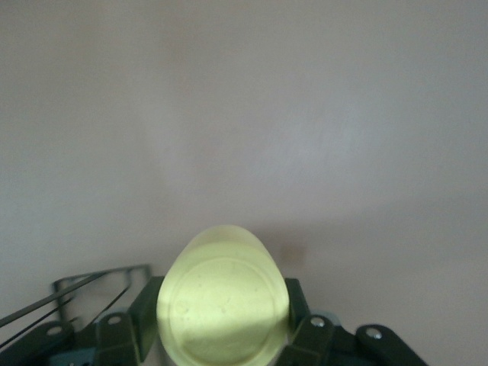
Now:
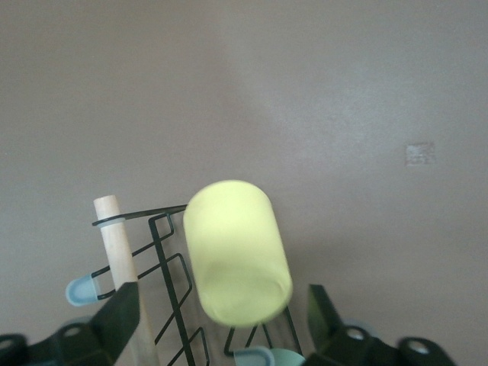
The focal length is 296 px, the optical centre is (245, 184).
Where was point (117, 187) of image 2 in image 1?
[30, 246]
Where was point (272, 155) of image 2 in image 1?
[171, 235]
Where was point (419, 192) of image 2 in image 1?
hidden
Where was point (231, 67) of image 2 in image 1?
[142, 150]
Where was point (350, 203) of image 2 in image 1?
hidden
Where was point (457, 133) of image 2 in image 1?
[326, 237]
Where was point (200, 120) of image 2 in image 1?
[111, 194]
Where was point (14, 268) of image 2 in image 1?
out of view
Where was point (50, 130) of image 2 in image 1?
out of view
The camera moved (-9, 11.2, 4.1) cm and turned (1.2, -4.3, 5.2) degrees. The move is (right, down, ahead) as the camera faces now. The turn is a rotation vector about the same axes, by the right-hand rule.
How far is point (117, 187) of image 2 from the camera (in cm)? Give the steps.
In image 1: (30, 246)
Lens distortion: small
Corrected for the turn = (30, 246) rotated by (-1.2, 4.3, -5.2) degrees = (68, 267)
Shift in y = 267 - 187 = 80 px
Pixels from centre = 267 - 184 = 83 px
Depth = (focal length * move down - pixels from centre * move ahead) / shift = (296 * 11.2 - 83 * 4.1) / 80 = (3315.2 - 340.3) / 80 = 2974.9 / 80 = 37.2 cm
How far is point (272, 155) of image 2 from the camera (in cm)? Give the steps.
In image 1: (171, 235)
Lens distortion: small
Corrected for the turn = (171, 235) rotated by (-1.2, 4.3, -5.2) degrees = (199, 246)
Shift in y = 246 - 155 = 91 px
Pixels from centre = 246 - 184 = 62 px
Depth = (focal length * move down - pixels from centre * move ahead) / shift = (296 * 11.2 - 62 * 4.1) / 91 = (3315.2 - 254.2) / 91 = 3061 / 91 = 33.6 cm
